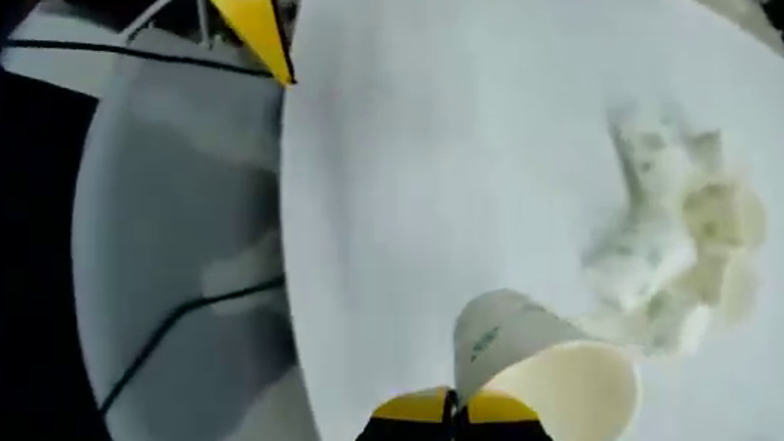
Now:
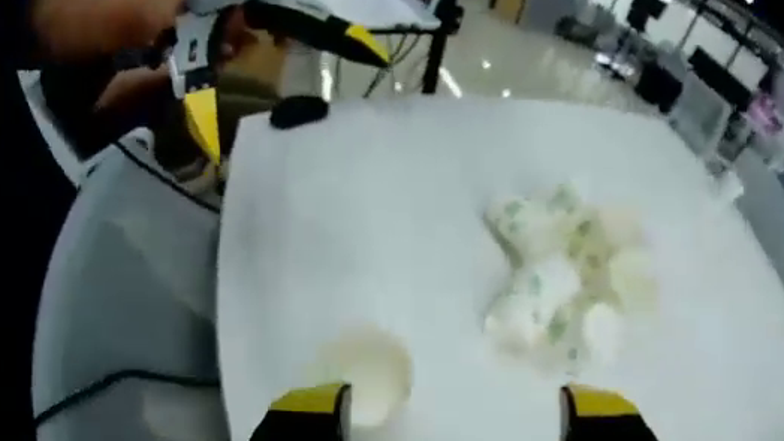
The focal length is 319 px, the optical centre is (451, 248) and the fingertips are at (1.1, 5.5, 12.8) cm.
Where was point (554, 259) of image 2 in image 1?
[678, 226]
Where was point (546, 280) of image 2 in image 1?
[667, 255]
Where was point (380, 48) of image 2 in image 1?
out of view
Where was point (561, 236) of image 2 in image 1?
[688, 188]
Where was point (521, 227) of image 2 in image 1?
[656, 169]
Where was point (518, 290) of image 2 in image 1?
[634, 250]
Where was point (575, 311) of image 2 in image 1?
[681, 298]
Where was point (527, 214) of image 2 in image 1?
[666, 156]
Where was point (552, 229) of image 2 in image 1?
[685, 181]
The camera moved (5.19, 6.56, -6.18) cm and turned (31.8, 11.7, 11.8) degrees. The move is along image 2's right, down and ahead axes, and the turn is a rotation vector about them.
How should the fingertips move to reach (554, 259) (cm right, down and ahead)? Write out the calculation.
Same point in image 1: (678, 226)
Lens distortion: too large to triangulate
Depth by eye: about 29.6 cm
Right of the camera: about 9.9 cm
Down from the camera: about 1.1 cm
Offset = (right, down, depth) - fingertips = (9.9, 1.1, 29.6) - (1.1, 5.5, 12.8) = (8.8, -4.4, 16.8) cm
Between the fingers? no
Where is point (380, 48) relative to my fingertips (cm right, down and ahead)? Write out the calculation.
Same point in image 1: out of view, so can't triangulate
Depth by eye: about 22.6 cm
Right of the camera: about -6.0 cm
Down from the camera: about -16.9 cm
Offset = (right, down, depth) - fingertips = (-6.0, -16.9, 22.6) - (1.1, 5.5, 12.8) = (-7.1, -22.4, 9.8) cm
Between the fingers? no
